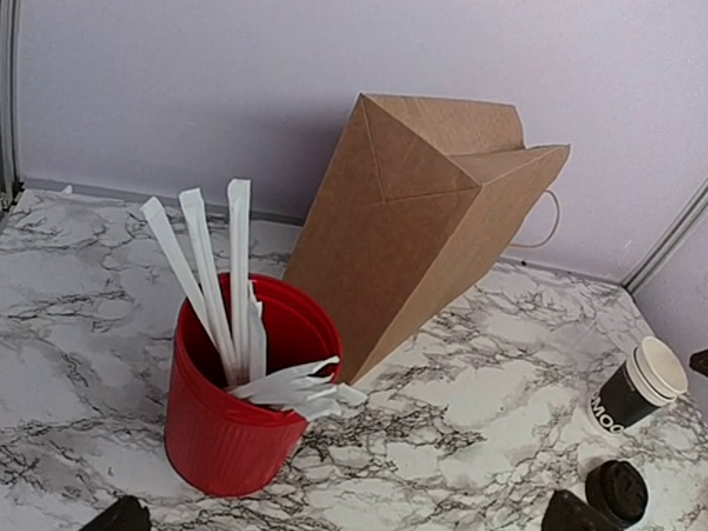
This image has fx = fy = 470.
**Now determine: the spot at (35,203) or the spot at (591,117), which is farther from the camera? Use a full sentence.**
Of the spot at (35,203) and the spot at (591,117), the one with the larger depth is the spot at (591,117).

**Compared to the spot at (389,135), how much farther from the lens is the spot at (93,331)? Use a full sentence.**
Behind the spot at (389,135), at a greater camera distance, sits the spot at (93,331), by 2.6 inches.

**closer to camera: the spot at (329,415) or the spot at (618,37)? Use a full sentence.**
Weighing the spot at (329,415) against the spot at (618,37) for camera distance, the nearer is the spot at (329,415).

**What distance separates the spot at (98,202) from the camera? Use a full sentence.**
From where the picture was taken, the spot at (98,202) is about 20.5 inches away.

